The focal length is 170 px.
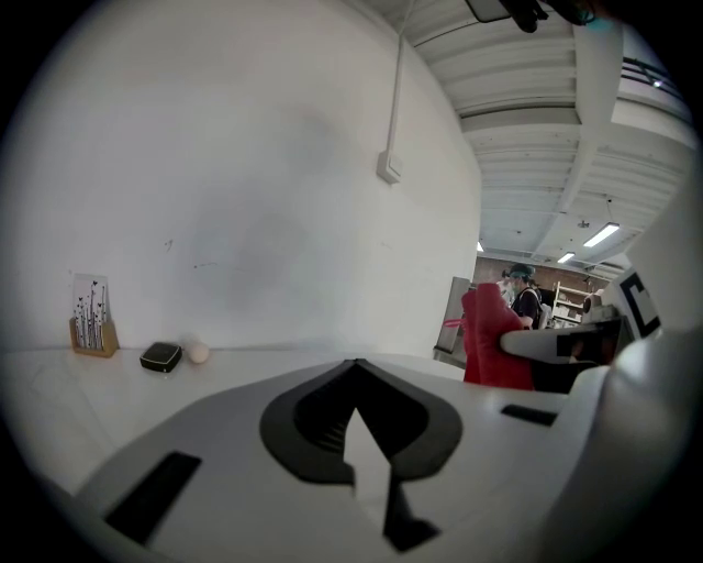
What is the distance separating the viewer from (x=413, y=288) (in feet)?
2.513

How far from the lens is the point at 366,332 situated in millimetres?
591

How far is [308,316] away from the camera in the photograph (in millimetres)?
424

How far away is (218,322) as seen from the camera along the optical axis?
28.3cm

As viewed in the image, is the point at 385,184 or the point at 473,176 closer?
the point at 385,184

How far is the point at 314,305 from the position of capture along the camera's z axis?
432mm

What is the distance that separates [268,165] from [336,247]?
10.23 inches

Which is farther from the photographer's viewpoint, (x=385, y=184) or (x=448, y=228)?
(x=448, y=228)

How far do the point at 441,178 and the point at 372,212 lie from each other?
2.183 ft

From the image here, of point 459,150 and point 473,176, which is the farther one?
point 473,176

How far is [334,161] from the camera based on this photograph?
38.6 cm

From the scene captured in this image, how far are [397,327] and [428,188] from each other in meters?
0.702

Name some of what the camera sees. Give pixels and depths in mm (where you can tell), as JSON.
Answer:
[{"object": "small pale ball", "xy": [198, 353]}, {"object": "small card holder", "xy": [89, 318]}, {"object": "red cloth", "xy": [493, 341], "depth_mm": 142}]

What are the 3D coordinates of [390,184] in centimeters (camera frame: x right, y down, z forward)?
(13.8, -35.6, 53.8)

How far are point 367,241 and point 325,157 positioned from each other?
0.270m

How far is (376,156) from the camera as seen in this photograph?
1.545 feet

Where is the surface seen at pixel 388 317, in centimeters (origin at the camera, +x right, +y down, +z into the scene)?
(14.9, 14.2, 66.6)

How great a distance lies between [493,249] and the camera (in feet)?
13.691
